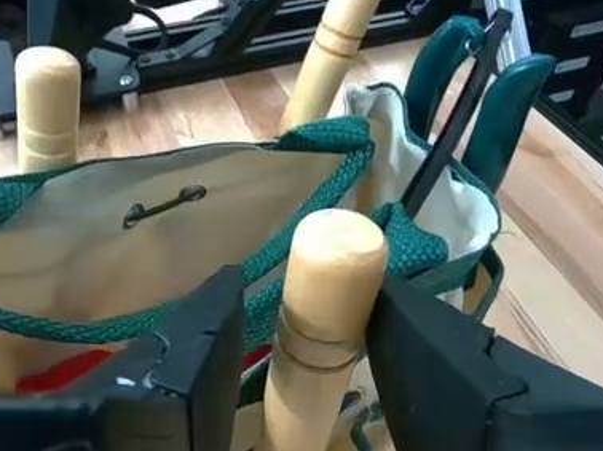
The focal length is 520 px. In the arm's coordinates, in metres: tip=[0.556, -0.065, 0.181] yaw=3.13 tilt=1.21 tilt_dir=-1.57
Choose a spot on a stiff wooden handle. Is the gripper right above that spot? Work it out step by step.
Stiff wooden handle: at (323, 316)
Spot straight below the gripper: (306, 299)
Error right in the image ≈ 0.002 m
Error up in the image ≈ -0.014 m
Image right, in the arm's axes = (cos(yaw), sin(yaw)) = (cos(3.13), sin(3.13)) = (-1.000, 0.012)
Image up, in the arm's axes = (-sin(yaw), cos(yaw)) = (-0.012, -1.000)
Move = error right × image right + error up × image up = 0.002 × (-1.000, 0.012) + (-0.014) × (-0.012, -1.000) = (-0.002, 0.014) m
Goal = tip + move = (0.556, -0.065) + (-0.002, 0.014) = (0.554, -0.051) m
Length of the move = √((-0.002)² + 0.014²) = 0.014 m
Lined up (within 0.02 m)? 0.014 < 0.02, so yes
